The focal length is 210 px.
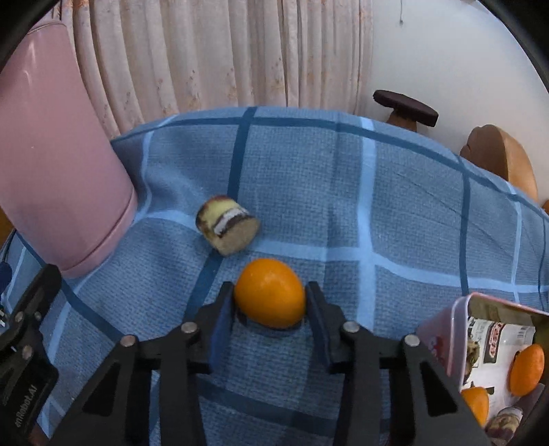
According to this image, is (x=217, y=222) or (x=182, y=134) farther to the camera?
(x=182, y=134)

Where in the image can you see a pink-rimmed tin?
(446, 329)

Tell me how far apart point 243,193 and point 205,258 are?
0.189 feet

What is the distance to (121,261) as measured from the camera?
14.0 centimetres

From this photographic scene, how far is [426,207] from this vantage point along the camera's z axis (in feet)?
0.431

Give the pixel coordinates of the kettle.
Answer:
(51,171)

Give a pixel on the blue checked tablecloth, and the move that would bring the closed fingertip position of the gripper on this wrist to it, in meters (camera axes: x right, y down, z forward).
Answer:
(395, 192), offset (0.095, -0.069, 0.007)

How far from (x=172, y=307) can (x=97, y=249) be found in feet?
0.316

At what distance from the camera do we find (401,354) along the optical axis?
59 millimetres

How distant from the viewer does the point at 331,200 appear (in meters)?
0.149

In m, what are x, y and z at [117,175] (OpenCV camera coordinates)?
(-0.142, -0.056, 0.156)

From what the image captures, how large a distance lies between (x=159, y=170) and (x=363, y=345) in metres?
0.206

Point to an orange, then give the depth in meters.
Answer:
[269, 297], 0.099 meters

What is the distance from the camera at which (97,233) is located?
13.7 cm

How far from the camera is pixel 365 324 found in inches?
3.90

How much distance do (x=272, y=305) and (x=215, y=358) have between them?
0.129 ft

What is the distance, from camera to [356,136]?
14.2cm

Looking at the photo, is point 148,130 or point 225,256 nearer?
point 225,256

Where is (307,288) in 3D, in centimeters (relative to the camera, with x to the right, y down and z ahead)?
(2.1, 2.9, 10.9)

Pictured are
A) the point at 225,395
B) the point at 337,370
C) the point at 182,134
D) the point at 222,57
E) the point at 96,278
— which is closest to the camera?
the point at 337,370

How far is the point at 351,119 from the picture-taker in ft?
0.487
